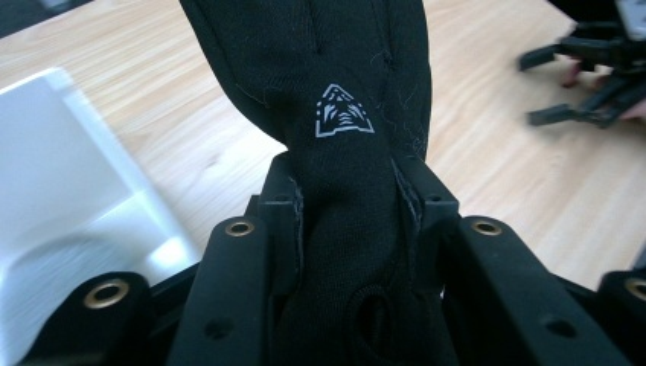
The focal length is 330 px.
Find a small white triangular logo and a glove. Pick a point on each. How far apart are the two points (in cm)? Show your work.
Small white triangular logo: at (343, 113), depth ≈ 9.9 cm
Glove: at (335, 92), depth ≈ 10.2 cm
Offset in the image plane ≈ 0.8 cm
Depth offset = 10.2 − 9.9 = 0.3 cm
Distance = √(offset in the image plane² + depth offset²) = √(0.8² + 0.3²) = 0.9 cm
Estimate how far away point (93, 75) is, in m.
0.335
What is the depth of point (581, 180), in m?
0.370
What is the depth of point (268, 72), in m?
0.104
